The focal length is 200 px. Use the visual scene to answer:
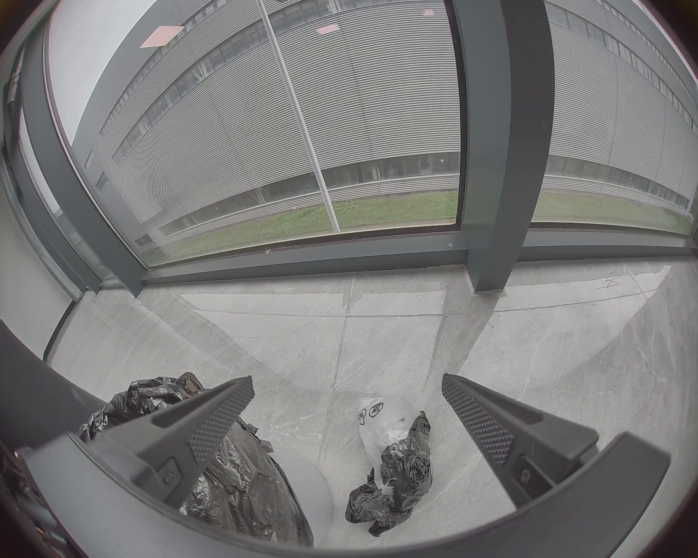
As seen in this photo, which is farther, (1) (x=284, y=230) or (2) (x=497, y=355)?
(1) (x=284, y=230)

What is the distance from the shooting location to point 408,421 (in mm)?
195

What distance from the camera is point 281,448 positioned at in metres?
0.253

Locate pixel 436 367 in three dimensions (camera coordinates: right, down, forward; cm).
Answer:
(14.1, 14.1, 29.3)

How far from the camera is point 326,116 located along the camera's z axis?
12.46 inches

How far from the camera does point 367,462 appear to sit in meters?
0.223

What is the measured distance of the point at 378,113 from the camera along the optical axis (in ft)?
0.991

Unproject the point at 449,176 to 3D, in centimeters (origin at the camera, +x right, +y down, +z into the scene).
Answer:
(20.8, -20.9, 36.2)

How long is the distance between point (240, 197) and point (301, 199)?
175 millimetres

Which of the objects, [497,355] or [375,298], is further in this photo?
[375,298]

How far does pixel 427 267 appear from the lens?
1.408ft

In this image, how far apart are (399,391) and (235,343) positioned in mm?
365

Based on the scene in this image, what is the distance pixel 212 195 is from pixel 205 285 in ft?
1.033

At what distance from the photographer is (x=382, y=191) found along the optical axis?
0.417 meters

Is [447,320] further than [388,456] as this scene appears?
Yes

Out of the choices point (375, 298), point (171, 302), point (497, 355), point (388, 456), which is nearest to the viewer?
point (388, 456)

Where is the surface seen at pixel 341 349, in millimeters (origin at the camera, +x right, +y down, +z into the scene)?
(-13, 128, 355)

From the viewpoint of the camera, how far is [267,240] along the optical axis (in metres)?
0.566

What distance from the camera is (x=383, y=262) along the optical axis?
1.454 ft

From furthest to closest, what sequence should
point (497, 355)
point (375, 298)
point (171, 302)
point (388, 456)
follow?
1. point (171, 302)
2. point (375, 298)
3. point (497, 355)
4. point (388, 456)

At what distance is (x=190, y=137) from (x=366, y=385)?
2.193 feet

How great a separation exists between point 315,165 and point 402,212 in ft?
0.724

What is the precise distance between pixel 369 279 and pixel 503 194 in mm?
304
